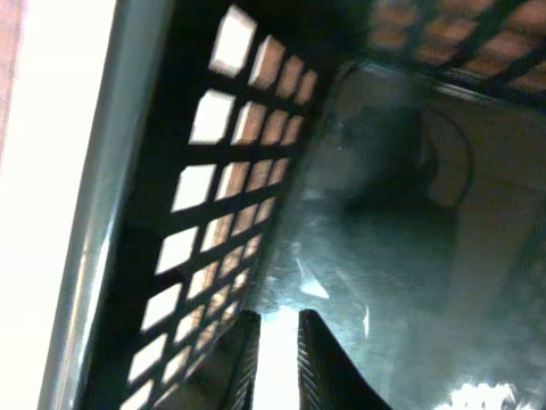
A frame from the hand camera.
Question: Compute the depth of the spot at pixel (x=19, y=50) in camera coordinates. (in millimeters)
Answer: roughly 146 millimeters

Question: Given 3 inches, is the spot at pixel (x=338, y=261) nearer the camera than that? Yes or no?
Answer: no

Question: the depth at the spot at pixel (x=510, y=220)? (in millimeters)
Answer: roughly 110 millimeters

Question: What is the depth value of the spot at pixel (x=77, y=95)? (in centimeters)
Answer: roughly 14.5 centimeters

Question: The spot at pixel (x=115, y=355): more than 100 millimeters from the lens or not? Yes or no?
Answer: no

